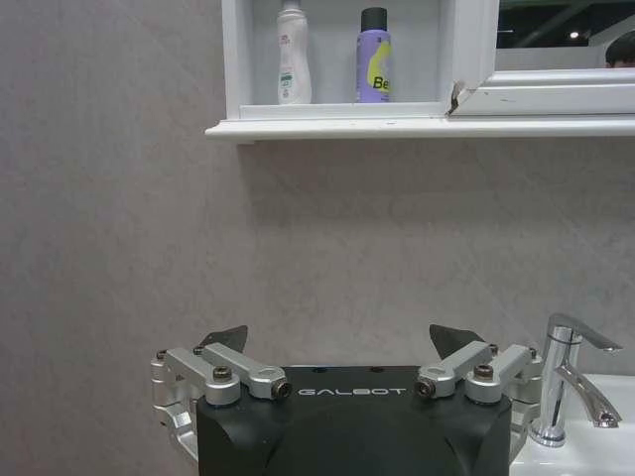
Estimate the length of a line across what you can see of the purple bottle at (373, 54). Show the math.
Physical size ≈ 4.2 cm
Endpoints: (357, 54), (390, 55)
Apparent size = sqrt((390 - 357)^2 + (55 - 54)^2) = 33 px
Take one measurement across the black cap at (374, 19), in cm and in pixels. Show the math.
Physical size ≈ 3.3 cm
Endpoints: (361, 19), (387, 19)
Apparent size = 387 - 361 = 26 px
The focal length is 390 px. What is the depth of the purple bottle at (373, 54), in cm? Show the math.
Distance = focal length * physical size / apparent size = 390 * 4.2 / 33 = 49.6 cm
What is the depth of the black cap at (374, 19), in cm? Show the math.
Distance = focal length * physical size / apparent size = 390 * 3.3 / 26 = 49.5 cm
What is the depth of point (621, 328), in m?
0.610
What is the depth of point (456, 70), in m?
0.454
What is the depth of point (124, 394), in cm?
71.8
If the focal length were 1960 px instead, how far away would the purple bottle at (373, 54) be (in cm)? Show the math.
Distance = focal length * physical size / apparent size = 1960 * 4.2 / 33 = 249.5 cm
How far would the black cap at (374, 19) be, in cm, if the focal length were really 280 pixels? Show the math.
Distance = focal length * physical size / apparent size = 280 * 3.3 / 26 = 35.5 cm
